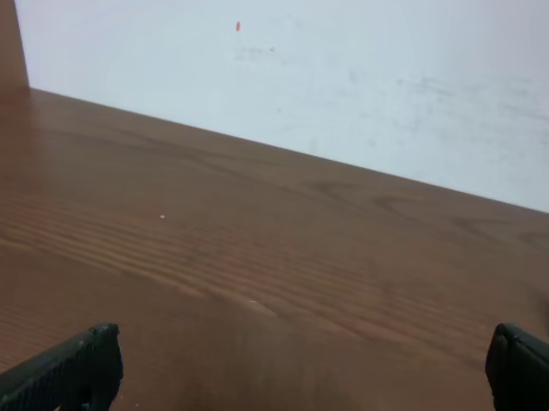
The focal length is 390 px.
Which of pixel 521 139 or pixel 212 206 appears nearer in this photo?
pixel 212 206

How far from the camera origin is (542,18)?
0.456 m

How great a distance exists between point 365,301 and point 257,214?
0.529 feet

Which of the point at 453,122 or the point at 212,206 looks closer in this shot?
the point at 212,206

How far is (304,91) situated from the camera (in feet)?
1.869

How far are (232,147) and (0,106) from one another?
1.141ft

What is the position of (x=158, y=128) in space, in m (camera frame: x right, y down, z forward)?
(-0.181, -0.121, 0.616)

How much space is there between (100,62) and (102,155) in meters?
0.204

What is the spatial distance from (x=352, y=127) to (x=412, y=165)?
4.36 inches

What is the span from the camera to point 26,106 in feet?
2.004

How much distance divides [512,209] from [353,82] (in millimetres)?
315

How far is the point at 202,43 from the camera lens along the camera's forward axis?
1.877 ft

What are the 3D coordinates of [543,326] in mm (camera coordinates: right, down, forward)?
(265, 119, 358)

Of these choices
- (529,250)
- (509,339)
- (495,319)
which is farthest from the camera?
(529,250)

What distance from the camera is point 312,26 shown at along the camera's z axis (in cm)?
52.4

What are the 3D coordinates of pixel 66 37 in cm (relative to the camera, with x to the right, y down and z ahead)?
(-32.1, -26.1, 61.8)

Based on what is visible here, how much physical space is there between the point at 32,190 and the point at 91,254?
131 mm

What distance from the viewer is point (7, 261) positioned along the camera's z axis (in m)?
0.331

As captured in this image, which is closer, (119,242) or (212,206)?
(119,242)

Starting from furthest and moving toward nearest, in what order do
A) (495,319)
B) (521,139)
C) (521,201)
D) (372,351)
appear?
(521,201) → (521,139) → (495,319) → (372,351)

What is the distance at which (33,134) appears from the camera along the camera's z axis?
53.4cm

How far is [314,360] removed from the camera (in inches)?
11.44

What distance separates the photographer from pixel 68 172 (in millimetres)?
466
